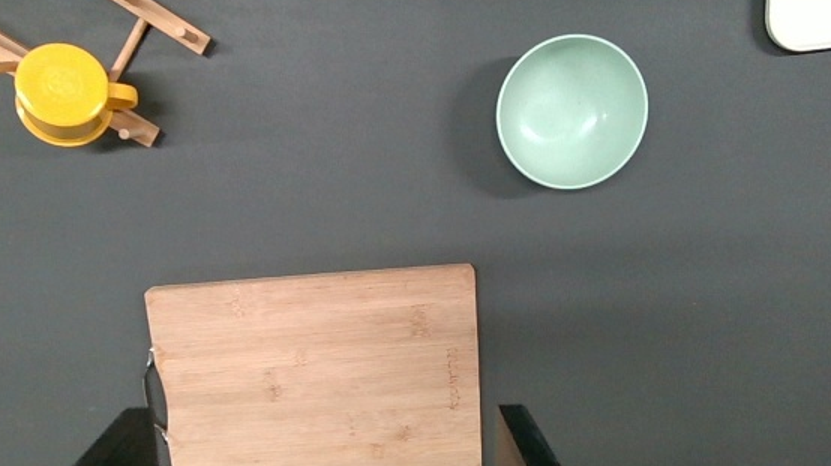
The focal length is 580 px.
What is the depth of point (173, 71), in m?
0.554
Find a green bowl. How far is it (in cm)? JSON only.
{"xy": [572, 105], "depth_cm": 55.1}
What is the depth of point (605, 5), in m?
0.546
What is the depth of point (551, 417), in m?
0.624
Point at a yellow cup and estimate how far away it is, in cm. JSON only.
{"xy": [68, 98], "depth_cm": 45.5}
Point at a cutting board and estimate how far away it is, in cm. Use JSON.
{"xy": [315, 382], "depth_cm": 60.0}
